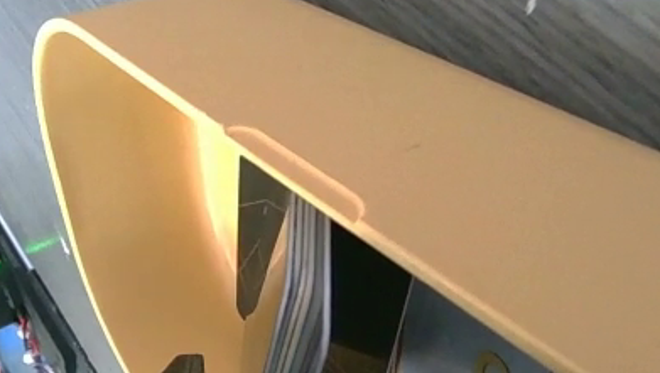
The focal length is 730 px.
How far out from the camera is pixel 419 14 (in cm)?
12.1

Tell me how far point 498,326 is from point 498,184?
0.075ft

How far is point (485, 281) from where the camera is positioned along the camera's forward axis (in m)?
0.072

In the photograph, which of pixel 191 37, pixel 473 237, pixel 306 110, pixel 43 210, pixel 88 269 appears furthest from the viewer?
pixel 43 210

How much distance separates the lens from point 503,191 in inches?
3.37

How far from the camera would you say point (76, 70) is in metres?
0.149

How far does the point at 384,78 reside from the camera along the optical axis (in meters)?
0.109

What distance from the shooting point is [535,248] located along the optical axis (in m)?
0.077

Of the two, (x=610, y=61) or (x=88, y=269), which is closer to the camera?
(x=610, y=61)

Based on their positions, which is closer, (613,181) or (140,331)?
(613,181)

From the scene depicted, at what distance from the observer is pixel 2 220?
52.3 cm

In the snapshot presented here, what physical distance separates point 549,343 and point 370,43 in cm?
6.7

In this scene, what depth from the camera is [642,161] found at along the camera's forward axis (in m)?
0.091

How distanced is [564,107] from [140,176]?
0.104 m

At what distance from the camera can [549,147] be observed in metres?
0.094

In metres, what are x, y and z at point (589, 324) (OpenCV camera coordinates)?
(0.024, 0.013, 0.068)

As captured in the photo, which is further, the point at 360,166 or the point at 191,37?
the point at 191,37

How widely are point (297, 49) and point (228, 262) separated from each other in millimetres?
85

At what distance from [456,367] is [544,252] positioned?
0.057 metres

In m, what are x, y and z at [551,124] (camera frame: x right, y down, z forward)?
(0.028, -0.008, 0.099)

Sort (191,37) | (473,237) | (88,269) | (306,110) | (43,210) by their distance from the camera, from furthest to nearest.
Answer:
(43,210) > (88,269) > (191,37) > (306,110) > (473,237)

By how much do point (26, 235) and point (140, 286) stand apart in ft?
1.067

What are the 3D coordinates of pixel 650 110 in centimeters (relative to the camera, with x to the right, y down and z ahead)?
(3.9, -0.9, 9.6)
